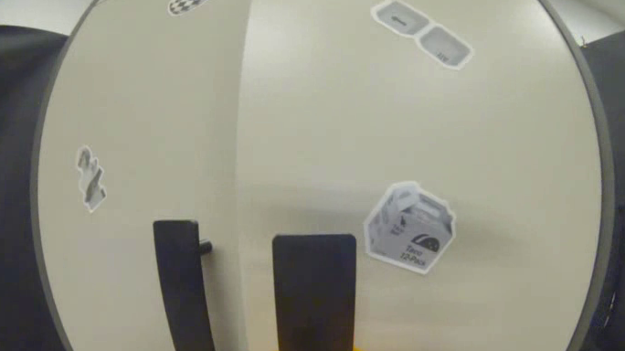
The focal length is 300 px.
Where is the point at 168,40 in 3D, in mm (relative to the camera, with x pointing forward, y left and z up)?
(205, 119, 140)

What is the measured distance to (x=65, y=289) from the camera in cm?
19.4

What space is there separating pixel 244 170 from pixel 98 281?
0.18 m

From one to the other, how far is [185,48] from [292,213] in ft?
0.58

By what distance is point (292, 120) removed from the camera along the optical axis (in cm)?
15.8

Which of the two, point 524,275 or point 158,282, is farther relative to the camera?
point 158,282

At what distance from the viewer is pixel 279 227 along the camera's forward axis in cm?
15.4

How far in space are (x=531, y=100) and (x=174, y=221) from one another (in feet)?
0.75

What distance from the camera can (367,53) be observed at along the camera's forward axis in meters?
0.16

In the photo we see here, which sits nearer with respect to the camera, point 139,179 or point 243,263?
point 243,263

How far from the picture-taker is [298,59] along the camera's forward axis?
161 millimetres

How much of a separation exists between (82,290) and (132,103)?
0.641ft

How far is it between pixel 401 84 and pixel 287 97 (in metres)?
0.06

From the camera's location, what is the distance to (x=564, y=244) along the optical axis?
0.13 meters

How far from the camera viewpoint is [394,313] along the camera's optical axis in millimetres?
141

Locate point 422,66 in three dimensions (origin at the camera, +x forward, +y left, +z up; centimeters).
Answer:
(15.2, -6.2, 7.5)

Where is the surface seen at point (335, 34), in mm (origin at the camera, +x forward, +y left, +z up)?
(160, -14, 100)

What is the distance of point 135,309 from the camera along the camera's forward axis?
0.18m

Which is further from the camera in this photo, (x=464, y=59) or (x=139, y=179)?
(x=139, y=179)

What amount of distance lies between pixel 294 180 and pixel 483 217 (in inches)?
4.19

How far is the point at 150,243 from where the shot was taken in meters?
0.18
